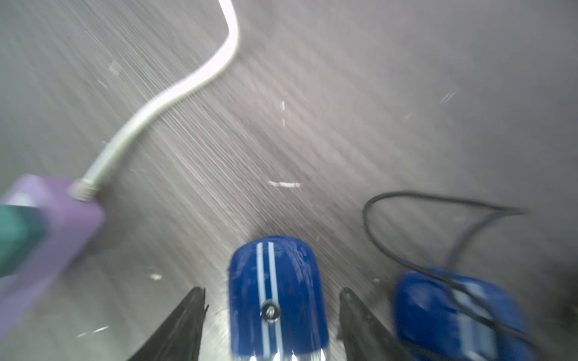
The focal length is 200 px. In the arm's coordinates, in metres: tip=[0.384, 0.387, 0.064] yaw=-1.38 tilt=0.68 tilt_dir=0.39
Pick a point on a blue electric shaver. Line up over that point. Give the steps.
Blue electric shaver: at (277, 274)
Going straight down, the gripper lands at: (284, 288)
Offset right in the image ≈ -0.004 m
Offset up in the image ≈ 0.007 m
Image right, in the arm's axes = (cos(yaw), sin(yaw)) = (cos(-1.38), sin(-1.38)) = (0.190, -0.982)
Image up, in the arm's axes = (-sin(yaw), cos(yaw)) = (0.982, 0.190)
Move = offset right × image right + offset up × image up = -0.004 × (0.190, -0.982) + 0.007 × (0.982, 0.190) = (0.006, 0.005) m
Target = tip + move = (0.384, 0.387) + (0.006, 0.005) = (0.390, 0.392) m
Distance to move = √(0.006² + 0.005²) = 0.008 m
Lined up to begin with (within 0.02 m)? 0.008 < 0.02, so yes
